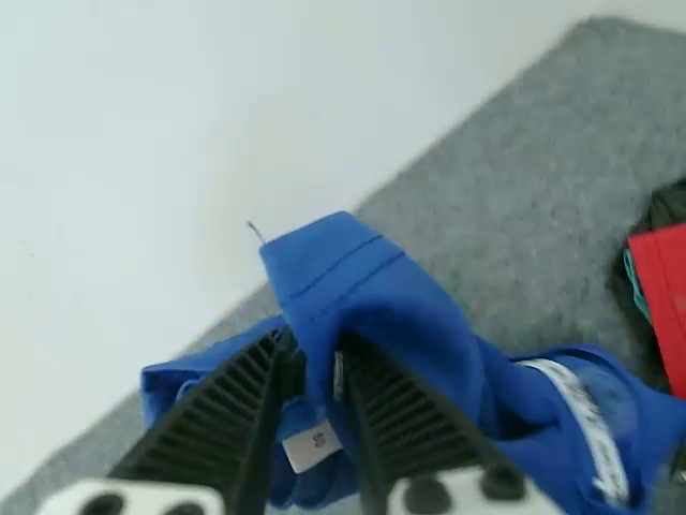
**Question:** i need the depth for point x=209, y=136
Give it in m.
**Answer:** about 0.40 meters

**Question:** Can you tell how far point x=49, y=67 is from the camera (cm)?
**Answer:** about 39 centimeters

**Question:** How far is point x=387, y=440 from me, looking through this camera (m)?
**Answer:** about 0.09 meters

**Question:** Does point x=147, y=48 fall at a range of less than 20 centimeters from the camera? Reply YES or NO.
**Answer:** NO

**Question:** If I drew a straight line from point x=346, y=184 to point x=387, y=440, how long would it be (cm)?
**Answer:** about 32 centimeters

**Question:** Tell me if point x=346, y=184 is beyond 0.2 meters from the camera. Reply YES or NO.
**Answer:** YES

